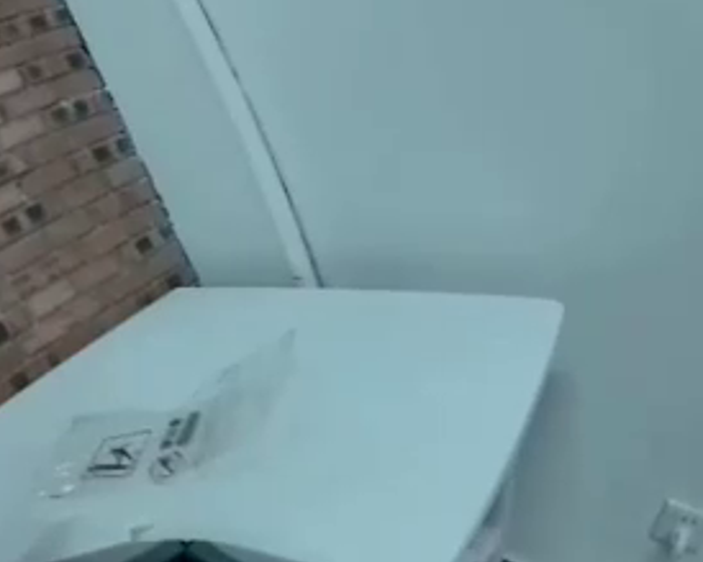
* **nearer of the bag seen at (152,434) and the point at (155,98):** bag seen at (152,434)
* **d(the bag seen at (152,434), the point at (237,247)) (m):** 0.516
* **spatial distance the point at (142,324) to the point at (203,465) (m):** 0.522
